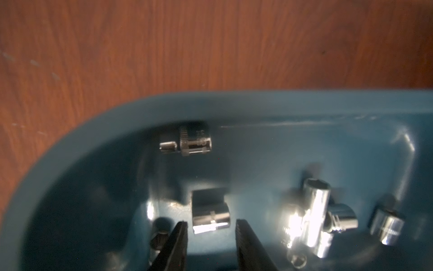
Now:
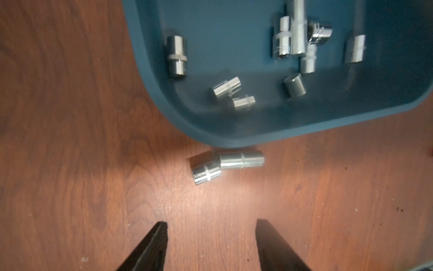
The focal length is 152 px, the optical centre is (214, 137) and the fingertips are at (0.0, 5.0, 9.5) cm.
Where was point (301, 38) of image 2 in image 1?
[314, 233]
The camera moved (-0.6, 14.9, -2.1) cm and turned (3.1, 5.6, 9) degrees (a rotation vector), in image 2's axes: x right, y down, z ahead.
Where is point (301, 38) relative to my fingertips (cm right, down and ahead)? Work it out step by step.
In image 1: (314, 233)
Lens distortion: small
Without the rotation = (314, 233) rotated by (-3.1, -5.6, -9) degrees = (310, 223)
Parallax in y = 223 − 38 = 185 px
Pixels from centre = 223 − 137 = 86 px
Depth = (focal length × move down − pixels from centre × move ahead) / parallax = (152 × 14.9 − 86 × (-2.1)) / 185 = (2264.8 − (-180.6)) / 185 = 2445.4 / 185 = 13.2 cm
Right of the camera ≈ 7.6 cm
Down from the camera ≈ -8.1 cm
From the fingertips = (right, down, depth) − fingertips = (7.6, -8.1, 13.2) − (0.0, 5.0, 9.5) = (7.6, -13.1, 3.7) cm
Is that point where the fingertips would close? no
